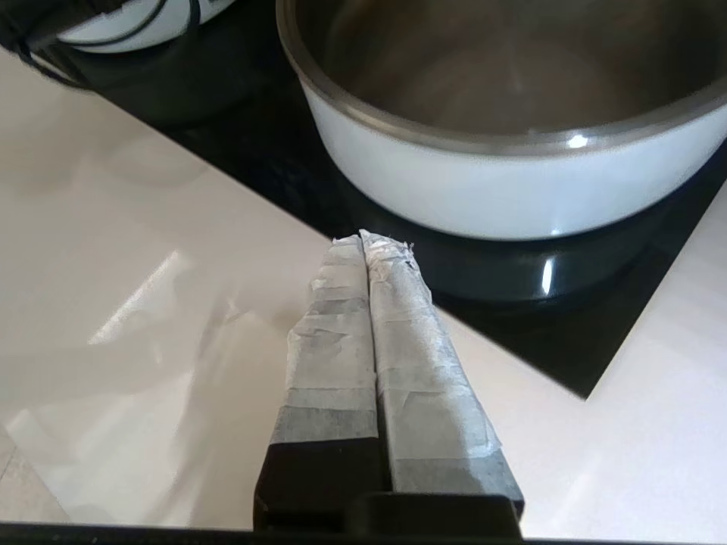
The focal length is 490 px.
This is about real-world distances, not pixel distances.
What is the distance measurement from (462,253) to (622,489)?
0.570ft

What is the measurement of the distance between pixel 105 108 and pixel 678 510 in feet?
1.933

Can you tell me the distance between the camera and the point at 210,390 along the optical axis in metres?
0.347

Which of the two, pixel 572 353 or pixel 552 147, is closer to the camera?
pixel 552 147

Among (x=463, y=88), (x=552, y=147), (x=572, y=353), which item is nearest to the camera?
(x=552, y=147)

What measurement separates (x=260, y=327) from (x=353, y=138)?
0.506ft

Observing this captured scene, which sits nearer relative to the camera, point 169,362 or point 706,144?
point 706,144

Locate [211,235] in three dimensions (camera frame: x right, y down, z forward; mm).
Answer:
(-129, -32, 403)

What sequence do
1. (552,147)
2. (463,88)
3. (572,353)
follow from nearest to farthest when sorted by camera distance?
1. (552,147)
2. (572,353)
3. (463,88)

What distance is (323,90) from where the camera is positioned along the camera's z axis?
304mm

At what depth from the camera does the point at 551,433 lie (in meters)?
0.305

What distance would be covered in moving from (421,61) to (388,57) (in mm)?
29

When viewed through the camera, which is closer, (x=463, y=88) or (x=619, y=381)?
(x=619, y=381)

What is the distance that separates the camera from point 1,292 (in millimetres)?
415

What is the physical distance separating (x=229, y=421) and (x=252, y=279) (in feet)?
0.356

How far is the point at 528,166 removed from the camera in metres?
0.262

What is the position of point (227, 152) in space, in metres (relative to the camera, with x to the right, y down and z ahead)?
(-0.126, -0.111, 0.441)

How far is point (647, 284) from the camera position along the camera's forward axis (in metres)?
0.332

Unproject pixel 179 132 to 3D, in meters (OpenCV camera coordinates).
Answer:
(-0.181, -0.137, 0.463)

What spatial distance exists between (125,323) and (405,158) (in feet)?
0.850

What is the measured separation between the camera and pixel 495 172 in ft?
0.889

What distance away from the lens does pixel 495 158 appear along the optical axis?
0.260 m

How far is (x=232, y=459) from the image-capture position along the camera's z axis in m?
0.324
